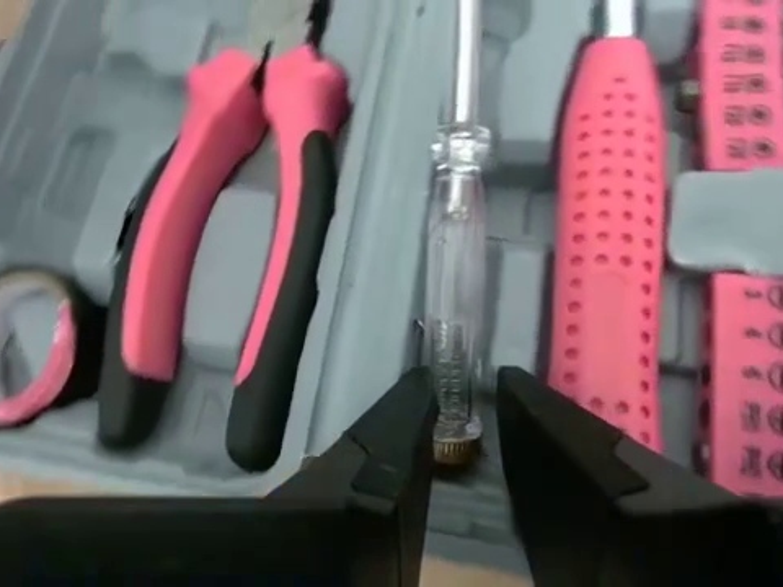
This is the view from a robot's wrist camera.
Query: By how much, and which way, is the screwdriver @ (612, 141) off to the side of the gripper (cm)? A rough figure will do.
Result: 3 cm to the right.
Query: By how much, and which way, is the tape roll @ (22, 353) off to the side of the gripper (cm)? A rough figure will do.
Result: 10 cm to the left.
